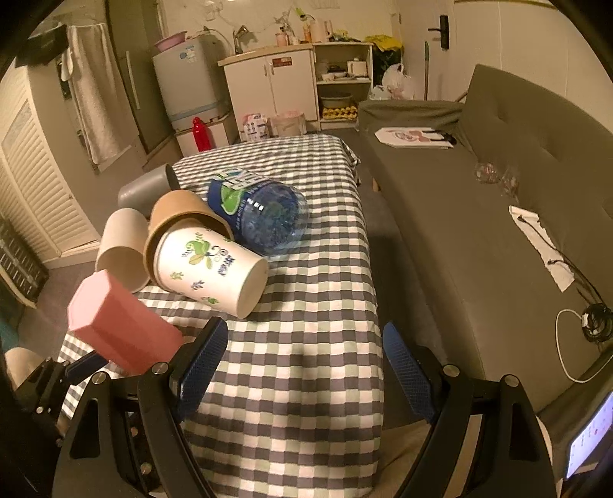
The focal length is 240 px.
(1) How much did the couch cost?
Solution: Can't tell from the photo.
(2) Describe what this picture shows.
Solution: A black gripper is near several cups and a blue plastic bottle on a checkered tablecloth, with a long couch to the right and a white cabinet and a small fridge in the background.
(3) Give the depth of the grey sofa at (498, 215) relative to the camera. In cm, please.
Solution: 52
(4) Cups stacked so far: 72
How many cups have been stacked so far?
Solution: 72 cups
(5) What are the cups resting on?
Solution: They are on a table covered with a checkered cloth.
